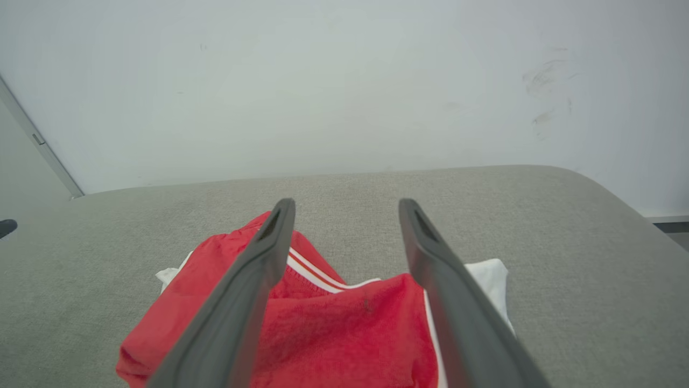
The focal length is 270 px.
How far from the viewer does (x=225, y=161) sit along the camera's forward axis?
737 millimetres

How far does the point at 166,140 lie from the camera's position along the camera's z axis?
0.725 m

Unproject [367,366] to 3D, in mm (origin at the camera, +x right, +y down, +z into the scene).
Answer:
(18, 126, 184)

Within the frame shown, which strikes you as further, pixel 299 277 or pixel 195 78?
pixel 195 78

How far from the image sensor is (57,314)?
28.3cm

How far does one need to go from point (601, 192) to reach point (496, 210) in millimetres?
188

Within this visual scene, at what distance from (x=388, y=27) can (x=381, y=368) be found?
22.78 inches

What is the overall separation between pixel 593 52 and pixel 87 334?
0.924m

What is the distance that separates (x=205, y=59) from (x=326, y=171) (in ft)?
1.283

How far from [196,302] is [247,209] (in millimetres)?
222

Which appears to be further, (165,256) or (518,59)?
(518,59)

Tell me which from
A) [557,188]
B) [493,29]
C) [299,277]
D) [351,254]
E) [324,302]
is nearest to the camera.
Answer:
[324,302]

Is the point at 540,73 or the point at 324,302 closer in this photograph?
the point at 324,302

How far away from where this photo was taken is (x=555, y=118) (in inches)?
22.73

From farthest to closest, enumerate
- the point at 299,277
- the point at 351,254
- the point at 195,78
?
the point at 195,78 > the point at 351,254 > the point at 299,277

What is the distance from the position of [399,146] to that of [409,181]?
0.761 ft

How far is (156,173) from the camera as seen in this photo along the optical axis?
791 mm

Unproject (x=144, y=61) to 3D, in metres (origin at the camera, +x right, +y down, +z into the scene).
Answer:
(-0.482, -0.314, 0.616)

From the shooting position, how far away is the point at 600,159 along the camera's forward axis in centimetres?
61.1

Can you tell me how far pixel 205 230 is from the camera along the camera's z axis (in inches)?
15.07

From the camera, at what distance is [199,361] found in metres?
0.052

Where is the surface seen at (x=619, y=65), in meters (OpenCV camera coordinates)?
(0.575, -0.260, 0.506)

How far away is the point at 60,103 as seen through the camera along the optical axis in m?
0.700
